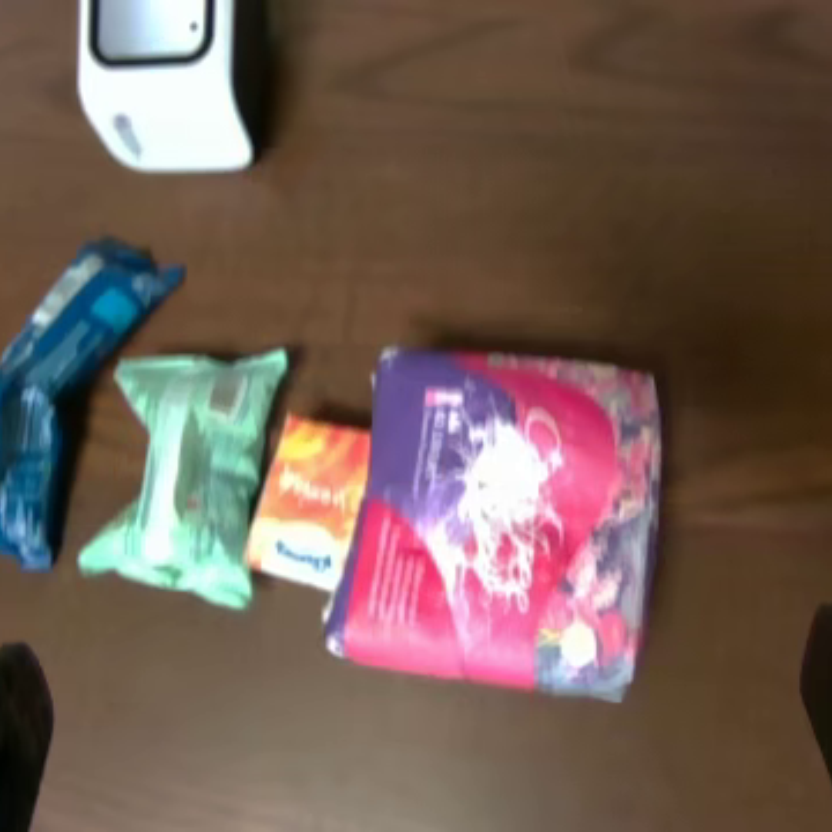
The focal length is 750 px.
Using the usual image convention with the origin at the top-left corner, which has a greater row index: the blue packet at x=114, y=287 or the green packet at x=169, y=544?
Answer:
the green packet
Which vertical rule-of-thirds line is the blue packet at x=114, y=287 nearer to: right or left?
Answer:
left
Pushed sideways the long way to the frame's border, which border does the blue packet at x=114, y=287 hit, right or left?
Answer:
right
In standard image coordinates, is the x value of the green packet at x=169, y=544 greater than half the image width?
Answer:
no
